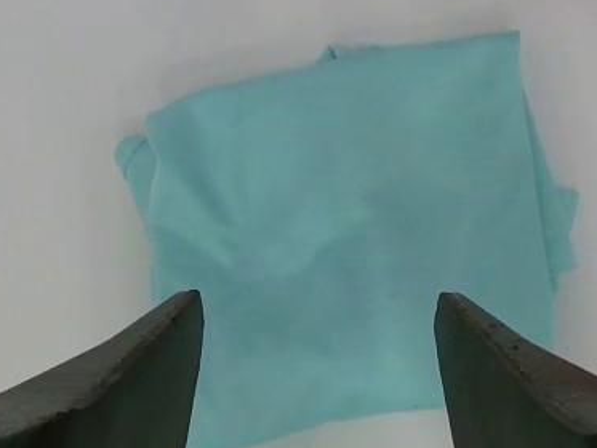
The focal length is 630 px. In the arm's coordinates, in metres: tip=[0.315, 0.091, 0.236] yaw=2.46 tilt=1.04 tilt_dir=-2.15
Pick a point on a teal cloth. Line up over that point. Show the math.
Teal cloth: at (364, 183)
Spot straight below the gripper: (381, 308)
Error right in the picture ≈ -0.008 m
Error up in the picture ≈ 0.069 m
Picture right, in the arm's axes = (cos(yaw), sin(yaw)) = (cos(2.46), sin(2.46)) = (-0.777, 0.630)
Picture up, in the arm's axes = (-sin(yaw), cos(yaw)) = (-0.630, -0.777)
Move = error right × picture right + error up × picture up = -0.008 × (-0.777, 0.630) + 0.069 × (-0.630, -0.777) = (-0.037, -0.059) m
Goal = tip + move = (0.315, 0.091) + (-0.037, -0.059) = (0.278, 0.032) m
Distance to move = √((-0.037)² + (-0.059)²) = 0.070 m
Lined up to begin with (within 0.02 m)? 0.070 ≥ 0.02, so no
